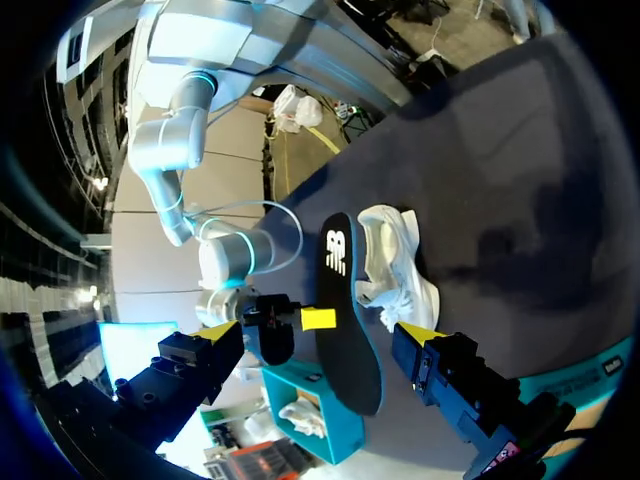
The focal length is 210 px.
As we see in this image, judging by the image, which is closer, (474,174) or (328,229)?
(328,229)

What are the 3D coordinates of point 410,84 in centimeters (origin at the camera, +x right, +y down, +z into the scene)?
(43.2, -75.2, 70.9)

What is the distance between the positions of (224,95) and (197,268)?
6.314ft

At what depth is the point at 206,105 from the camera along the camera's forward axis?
383 mm

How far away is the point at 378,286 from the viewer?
36.6 cm

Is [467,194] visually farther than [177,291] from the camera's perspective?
No

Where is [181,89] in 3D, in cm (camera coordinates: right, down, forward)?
(-34.6, -39.3, 33.9)

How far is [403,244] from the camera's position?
354mm

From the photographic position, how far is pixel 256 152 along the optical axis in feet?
8.475

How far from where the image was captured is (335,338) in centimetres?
22.8

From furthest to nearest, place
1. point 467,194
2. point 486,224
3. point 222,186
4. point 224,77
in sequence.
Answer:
point 222,186
point 224,77
point 467,194
point 486,224

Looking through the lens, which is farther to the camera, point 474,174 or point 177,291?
point 177,291

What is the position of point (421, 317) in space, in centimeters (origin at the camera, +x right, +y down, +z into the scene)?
(18.8, 13.2, 33.7)

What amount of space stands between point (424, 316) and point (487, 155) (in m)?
0.329

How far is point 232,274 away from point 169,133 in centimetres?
32.9

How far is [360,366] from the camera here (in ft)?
0.661

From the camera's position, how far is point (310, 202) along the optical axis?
69.2 centimetres

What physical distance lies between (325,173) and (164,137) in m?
0.472

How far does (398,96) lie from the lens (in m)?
0.669

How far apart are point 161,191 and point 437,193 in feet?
2.164

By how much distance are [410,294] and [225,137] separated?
277.3cm

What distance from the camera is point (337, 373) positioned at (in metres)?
0.224

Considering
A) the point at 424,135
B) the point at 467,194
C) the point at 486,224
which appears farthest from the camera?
the point at 424,135
